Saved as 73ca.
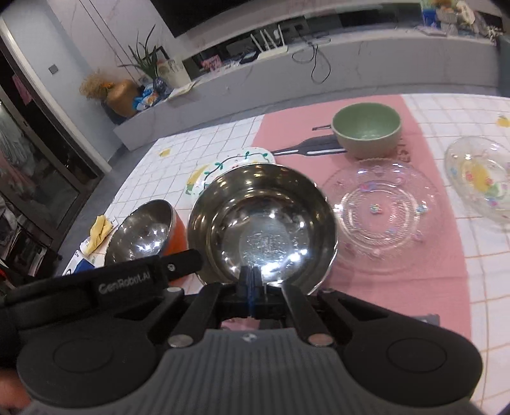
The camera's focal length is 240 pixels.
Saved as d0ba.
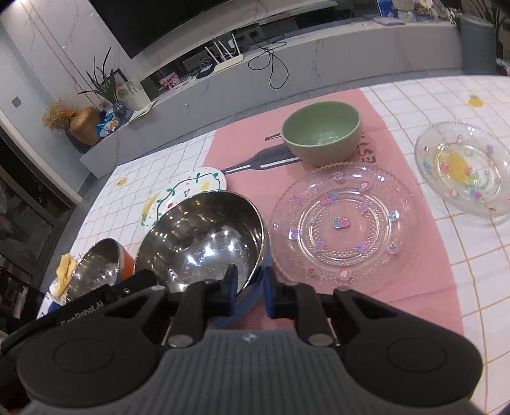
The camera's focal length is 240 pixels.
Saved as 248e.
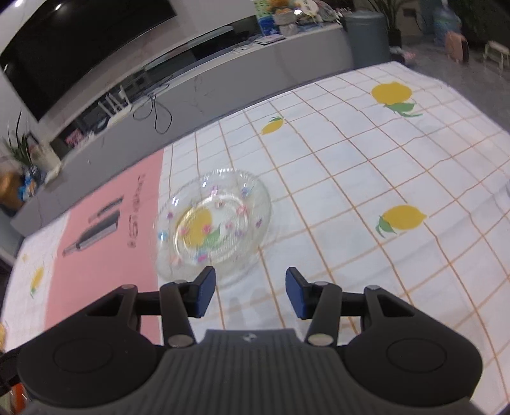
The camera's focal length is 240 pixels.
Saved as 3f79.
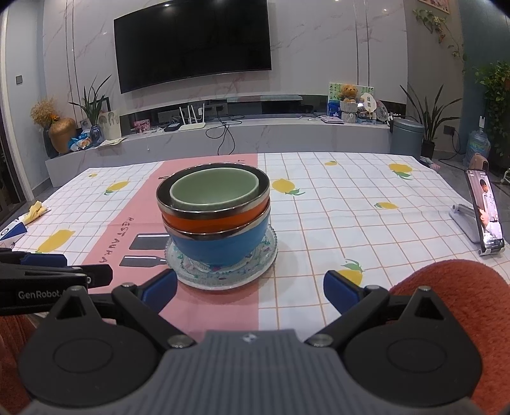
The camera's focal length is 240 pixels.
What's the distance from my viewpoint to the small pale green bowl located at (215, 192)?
10.8 inches
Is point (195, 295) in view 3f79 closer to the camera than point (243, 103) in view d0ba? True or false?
true
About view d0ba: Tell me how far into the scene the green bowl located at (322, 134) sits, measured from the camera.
11.2 inches
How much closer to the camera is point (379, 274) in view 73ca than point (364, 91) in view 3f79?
52.3 inches
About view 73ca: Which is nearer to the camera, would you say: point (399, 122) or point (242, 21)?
point (399, 122)
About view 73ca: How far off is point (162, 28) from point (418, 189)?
74.1 inches
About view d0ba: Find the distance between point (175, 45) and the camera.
49.0 inches
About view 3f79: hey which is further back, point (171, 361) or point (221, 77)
point (221, 77)
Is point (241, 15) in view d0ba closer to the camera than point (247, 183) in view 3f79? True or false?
false
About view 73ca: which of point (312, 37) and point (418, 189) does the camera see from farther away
point (312, 37)
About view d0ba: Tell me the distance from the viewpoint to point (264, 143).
14.1 inches
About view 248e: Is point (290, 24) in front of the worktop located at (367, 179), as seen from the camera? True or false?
false
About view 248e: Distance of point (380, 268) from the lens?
6.6 inches
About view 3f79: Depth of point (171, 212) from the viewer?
8.7 inches
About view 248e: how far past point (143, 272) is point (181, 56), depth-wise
38.2 inches
